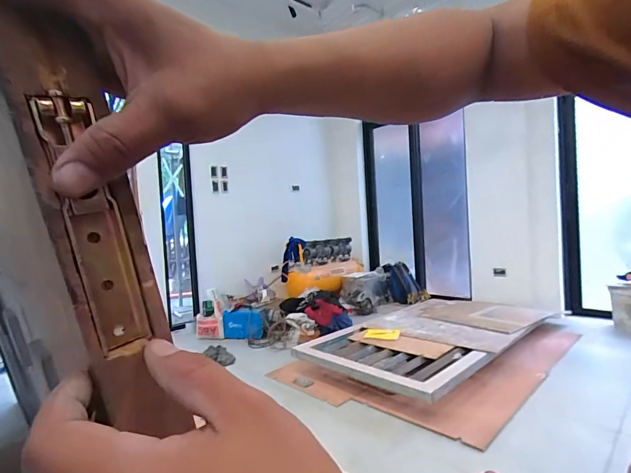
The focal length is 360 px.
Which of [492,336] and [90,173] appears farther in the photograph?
[492,336]

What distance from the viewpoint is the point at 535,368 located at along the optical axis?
2.11 metres

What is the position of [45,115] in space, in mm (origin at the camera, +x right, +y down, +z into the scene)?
(-124, -56, 166)

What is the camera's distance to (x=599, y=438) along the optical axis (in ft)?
4.59

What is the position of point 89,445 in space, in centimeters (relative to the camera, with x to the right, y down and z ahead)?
(-8.5, 7.9, 13.7)

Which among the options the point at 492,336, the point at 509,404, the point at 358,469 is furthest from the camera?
the point at 492,336

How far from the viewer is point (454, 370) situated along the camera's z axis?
5.776 ft

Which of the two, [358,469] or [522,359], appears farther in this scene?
[522,359]

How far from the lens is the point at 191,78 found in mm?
176

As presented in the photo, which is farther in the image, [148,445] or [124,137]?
[124,137]

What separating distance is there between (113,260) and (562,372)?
2363 mm

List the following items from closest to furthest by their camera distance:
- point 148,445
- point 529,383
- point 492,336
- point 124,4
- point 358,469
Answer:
1. point 148,445
2. point 124,4
3. point 358,469
4. point 529,383
5. point 492,336

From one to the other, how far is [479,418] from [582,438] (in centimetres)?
36.6

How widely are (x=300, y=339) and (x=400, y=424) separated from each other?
1.26 meters

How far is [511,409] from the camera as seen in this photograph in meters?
1.69

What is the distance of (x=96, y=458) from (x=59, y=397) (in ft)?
0.14

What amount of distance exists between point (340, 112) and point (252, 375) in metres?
2.17

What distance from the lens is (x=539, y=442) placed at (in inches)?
55.24

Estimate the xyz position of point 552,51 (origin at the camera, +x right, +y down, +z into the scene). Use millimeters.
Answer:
(170, -133, 260)

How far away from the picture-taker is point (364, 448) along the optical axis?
53.88 inches

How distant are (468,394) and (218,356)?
5.238 feet

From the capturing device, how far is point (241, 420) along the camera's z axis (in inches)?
6.17

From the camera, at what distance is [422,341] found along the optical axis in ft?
7.20
